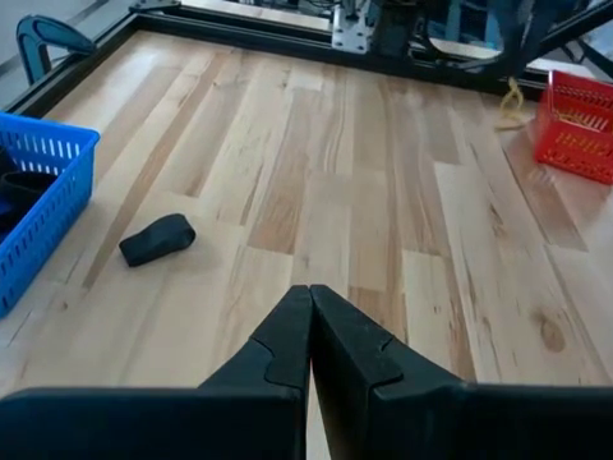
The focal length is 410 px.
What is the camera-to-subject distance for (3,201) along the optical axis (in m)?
0.301

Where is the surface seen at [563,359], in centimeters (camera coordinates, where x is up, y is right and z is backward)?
(-9.1, 18.0, -30.2)

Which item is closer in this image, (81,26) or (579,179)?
(579,179)

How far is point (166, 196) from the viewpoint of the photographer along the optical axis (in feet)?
1.149

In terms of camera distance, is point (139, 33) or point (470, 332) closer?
point (470, 332)

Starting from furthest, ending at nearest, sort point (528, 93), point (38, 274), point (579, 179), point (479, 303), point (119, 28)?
point (528, 93) → point (119, 28) → point (579, 179) → point (479, 303) → point (38, 274)

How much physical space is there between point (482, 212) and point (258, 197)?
0.214 m

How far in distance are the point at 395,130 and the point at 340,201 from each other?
15.7 cm

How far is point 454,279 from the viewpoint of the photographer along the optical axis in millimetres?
340

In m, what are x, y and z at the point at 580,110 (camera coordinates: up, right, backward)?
(0.154, 0.352, -0.560)

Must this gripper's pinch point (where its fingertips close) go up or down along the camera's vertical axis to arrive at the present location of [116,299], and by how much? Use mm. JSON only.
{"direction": "down", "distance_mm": 27}

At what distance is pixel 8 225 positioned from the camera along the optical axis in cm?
27.8

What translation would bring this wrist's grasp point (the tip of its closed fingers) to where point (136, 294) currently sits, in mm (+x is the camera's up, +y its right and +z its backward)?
(-24, -119, -166)

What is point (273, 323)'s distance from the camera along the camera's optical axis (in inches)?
3.13

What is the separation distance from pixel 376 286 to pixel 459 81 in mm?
412

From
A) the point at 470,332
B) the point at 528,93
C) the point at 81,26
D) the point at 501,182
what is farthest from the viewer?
the point at 81,26

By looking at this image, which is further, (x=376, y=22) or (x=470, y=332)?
(x=376, y=22)

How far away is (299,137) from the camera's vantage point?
0.449 m

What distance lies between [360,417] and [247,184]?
328mm

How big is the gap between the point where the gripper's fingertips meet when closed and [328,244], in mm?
233

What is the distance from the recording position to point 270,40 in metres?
0.586

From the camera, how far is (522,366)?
29.2 cm

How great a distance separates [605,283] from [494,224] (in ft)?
0.321

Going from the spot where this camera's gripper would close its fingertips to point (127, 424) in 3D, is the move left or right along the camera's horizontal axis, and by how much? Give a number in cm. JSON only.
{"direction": "left", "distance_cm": 1.7}

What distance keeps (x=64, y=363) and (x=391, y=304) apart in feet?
0.725

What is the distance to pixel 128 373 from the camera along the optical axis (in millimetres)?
237

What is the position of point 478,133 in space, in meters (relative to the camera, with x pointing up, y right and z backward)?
(0.117, 0.206, -0.518)
